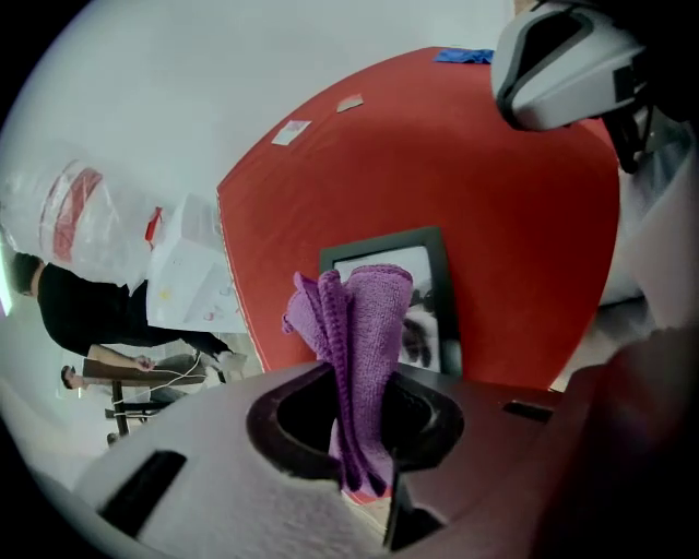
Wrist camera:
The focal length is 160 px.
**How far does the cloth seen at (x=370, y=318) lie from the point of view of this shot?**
8 centimeters.

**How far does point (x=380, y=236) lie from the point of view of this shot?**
14 centimeters.

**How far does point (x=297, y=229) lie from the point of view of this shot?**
20 centimeters.

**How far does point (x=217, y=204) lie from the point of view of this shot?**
37 centimeters.

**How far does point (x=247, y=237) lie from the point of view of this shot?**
25 centimeters.

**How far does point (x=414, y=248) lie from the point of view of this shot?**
13 centimeters.

